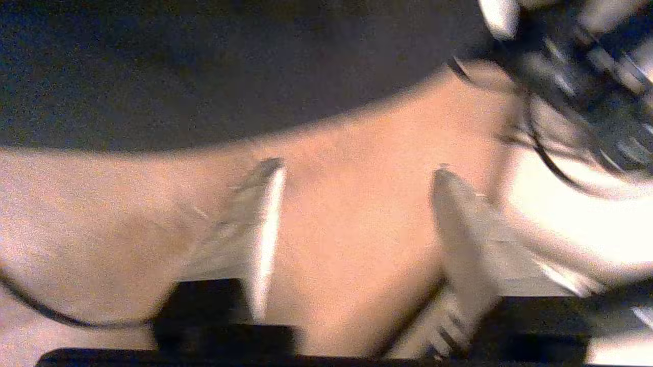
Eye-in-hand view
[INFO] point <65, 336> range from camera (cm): 45
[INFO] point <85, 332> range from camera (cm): 48
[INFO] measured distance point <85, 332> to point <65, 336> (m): 0.03
